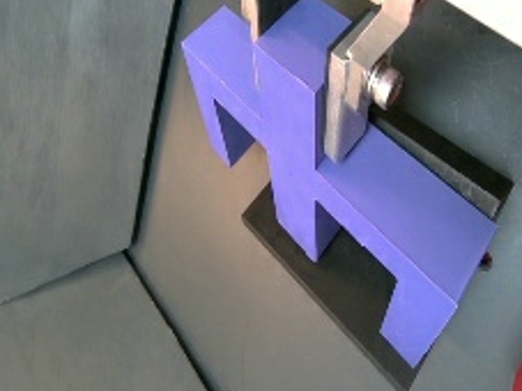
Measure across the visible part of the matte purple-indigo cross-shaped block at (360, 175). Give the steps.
Physical size ≈ 15.6 cm
Edges: (216, 12), (463, 291)
Size in pixels = √((463 − 216)² + (291 − 12)²) = 373 px
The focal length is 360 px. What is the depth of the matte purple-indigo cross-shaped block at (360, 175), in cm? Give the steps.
Distance = focal length × physical size ÷ size in pixels = 360 × 15.6 ÷ 373 = 15.1 cm
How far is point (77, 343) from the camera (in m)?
0.35
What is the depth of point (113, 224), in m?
0.36
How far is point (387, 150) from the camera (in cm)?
15.0
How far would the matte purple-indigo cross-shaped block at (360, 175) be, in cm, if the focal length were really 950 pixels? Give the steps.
Distance = focal length × physical size ÷ size in pixels = 950 × 15.6 ÷ 373 = 39.7 cm
